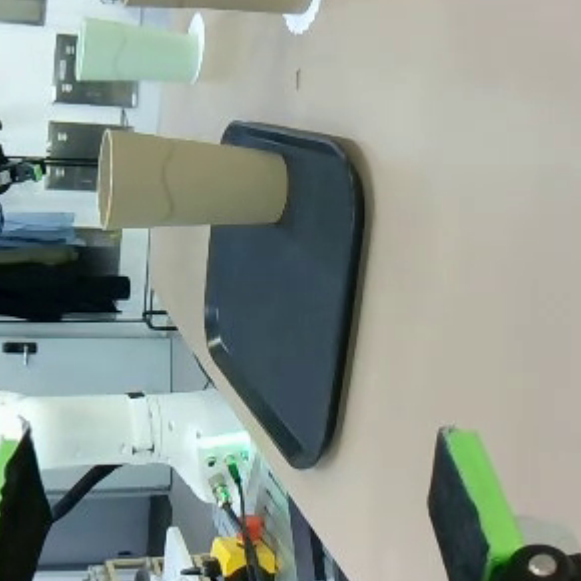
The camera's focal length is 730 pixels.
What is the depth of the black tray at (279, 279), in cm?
64.2
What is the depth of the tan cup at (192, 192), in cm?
62.3
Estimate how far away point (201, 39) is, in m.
0.936
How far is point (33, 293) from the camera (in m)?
4.302
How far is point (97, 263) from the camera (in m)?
4.450
